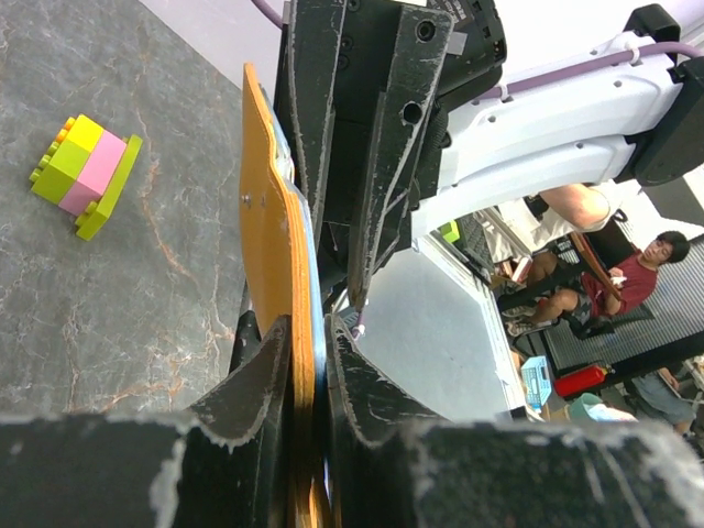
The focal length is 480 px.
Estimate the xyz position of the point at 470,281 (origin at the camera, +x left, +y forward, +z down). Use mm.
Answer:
(-227, 943, 33)

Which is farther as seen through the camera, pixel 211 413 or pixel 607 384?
pixel 607 384

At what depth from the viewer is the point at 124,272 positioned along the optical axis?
0.336 metres

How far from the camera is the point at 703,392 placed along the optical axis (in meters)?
3.664

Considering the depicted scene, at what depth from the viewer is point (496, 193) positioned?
42.3cm

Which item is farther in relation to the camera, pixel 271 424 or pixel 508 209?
pixel 508 209

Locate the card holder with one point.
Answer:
[265, 231]

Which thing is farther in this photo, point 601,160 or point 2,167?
point 601,160

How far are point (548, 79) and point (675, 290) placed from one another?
425.2 cm

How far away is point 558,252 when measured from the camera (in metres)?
3.604

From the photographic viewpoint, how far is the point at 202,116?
0.520 m

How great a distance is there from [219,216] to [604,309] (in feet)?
11.491

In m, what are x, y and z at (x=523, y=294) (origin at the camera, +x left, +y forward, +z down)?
(-1.249, 3.598, 0.223)

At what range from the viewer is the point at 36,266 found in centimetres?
28.7

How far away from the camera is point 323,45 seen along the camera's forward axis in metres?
0.188

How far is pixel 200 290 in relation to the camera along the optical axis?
0.387 metres

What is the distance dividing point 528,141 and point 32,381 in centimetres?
37.3

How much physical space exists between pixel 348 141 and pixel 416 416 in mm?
169
